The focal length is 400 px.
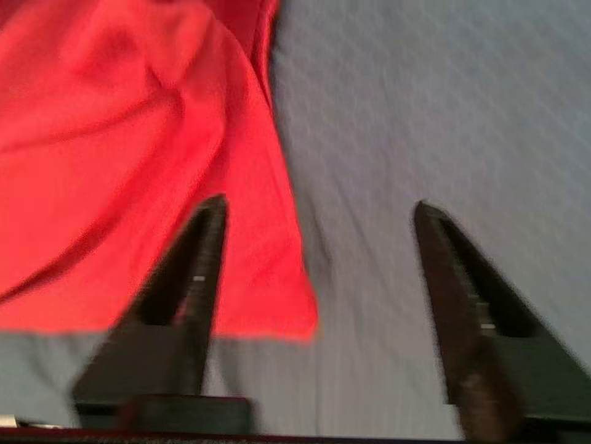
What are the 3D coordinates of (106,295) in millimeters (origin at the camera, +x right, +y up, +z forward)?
(-94, -36, 195)

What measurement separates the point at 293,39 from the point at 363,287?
11.3cm

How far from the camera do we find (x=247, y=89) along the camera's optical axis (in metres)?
0.172

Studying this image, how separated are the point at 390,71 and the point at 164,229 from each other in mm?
120

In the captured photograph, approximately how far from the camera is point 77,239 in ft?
0.615

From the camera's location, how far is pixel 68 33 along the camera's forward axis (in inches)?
6.71

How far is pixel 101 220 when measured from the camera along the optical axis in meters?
0.185

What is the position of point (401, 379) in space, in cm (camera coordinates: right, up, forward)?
(5.0, -7.5, 19.1)

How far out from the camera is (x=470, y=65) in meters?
0.159

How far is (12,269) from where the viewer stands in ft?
0.635

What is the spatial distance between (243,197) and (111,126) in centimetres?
6.9

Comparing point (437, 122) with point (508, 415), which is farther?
point (437, 122)

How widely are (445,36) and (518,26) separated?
0.089 ft

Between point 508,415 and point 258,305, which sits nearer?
point 508,415

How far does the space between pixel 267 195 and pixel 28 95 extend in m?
0.118

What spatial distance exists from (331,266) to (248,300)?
0.135 feet

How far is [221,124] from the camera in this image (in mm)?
173

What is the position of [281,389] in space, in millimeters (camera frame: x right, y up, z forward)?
(-7, -84, 200)

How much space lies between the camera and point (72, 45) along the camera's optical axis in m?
0.170

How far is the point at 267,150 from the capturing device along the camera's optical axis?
0.178m

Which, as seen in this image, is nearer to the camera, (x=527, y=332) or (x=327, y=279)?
(x=527, y=332)
